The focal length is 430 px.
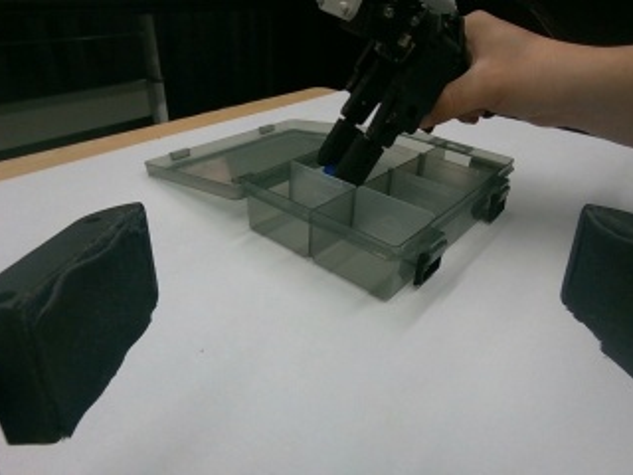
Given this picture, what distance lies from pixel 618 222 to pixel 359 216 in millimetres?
236

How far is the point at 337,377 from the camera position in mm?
215

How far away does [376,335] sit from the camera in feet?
0.79

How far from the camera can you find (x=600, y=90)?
0.28 meters

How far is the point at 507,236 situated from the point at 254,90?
180.5 centimetres

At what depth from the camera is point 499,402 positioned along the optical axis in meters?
0.20

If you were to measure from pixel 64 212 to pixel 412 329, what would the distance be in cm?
28.2

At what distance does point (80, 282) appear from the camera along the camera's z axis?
0.07m

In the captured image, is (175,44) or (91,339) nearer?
(91,339)

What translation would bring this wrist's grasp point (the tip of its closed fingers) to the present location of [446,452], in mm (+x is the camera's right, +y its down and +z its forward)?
(43, 90, 71)

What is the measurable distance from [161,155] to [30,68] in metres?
1.49

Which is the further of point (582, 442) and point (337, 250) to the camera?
point (337, 250)

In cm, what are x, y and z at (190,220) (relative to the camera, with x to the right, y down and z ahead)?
(-9.9, -1.3, 34.1)

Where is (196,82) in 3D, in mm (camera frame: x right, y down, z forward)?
(-503, -655, 1821)

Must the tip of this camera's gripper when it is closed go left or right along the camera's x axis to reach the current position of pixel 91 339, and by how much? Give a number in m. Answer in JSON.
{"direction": "left", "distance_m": 0.050}

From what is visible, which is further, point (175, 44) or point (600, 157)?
point (175, 44)

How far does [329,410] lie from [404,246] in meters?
0.10

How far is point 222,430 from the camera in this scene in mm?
188

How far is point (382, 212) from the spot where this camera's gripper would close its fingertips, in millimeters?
190

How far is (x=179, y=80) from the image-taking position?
5.845 ft

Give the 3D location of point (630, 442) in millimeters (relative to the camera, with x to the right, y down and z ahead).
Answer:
(141, 92, 188)

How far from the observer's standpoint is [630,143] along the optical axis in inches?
11.75

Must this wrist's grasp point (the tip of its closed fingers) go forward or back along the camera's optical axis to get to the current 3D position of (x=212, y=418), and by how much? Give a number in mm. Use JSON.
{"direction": "forward", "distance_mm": 81}

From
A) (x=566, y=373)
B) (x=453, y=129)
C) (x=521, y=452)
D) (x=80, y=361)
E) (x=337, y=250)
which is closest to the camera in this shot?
(x=80, y=361)

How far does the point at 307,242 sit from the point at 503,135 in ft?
1.32

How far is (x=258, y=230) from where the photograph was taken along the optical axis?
328 millimetres

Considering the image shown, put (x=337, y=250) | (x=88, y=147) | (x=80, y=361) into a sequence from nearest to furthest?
(x=80, y=361)
(x=337, y=250)
(x=88, y=147)
